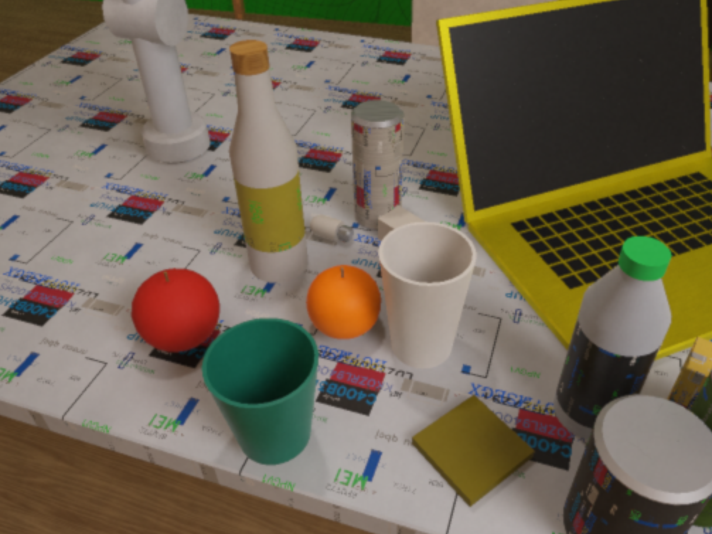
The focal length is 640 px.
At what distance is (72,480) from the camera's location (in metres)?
1.497

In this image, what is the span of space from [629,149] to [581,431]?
15.17 inches

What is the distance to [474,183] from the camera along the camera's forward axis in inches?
26.91

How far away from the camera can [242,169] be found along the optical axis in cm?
56.0

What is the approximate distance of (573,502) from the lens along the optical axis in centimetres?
42.2

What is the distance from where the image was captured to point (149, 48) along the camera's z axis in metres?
0.727

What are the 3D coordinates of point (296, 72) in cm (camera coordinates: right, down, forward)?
(-9.2, -30.3, 100.0)

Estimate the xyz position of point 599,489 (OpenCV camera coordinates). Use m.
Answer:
(0.147, 0.134, 0.381)

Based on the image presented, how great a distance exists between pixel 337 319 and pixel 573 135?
0.362 meters

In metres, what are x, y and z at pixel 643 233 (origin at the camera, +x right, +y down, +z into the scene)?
(0.307, -0.036, 0.668)

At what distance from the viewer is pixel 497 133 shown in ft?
2.228

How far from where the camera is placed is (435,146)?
32.69 inches

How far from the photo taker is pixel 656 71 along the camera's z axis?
0.724m

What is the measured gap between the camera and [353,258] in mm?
670
